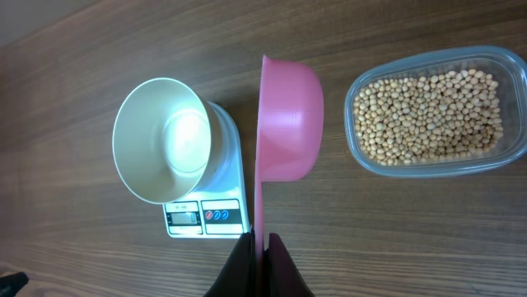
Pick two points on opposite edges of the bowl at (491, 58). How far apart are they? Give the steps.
Actual size ≈ 12.3 cm
Edge pixels: (431, 52), (443, 176)
Apparent size = √((443 − 431)² + (176 − 52)²) = 125 px
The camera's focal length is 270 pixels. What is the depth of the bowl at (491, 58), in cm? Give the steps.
Distance = focal length × actual size / apparent size = 270 × 12.3 / 125 = 26.6 cm
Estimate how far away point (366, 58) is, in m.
0.35
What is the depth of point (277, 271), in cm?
6.5
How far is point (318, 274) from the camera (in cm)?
37.0
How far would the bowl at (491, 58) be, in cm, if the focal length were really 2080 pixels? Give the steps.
Distance = focal length × actual size / apparent size = 2080 × 12.3 / 125 = 204.7 cm
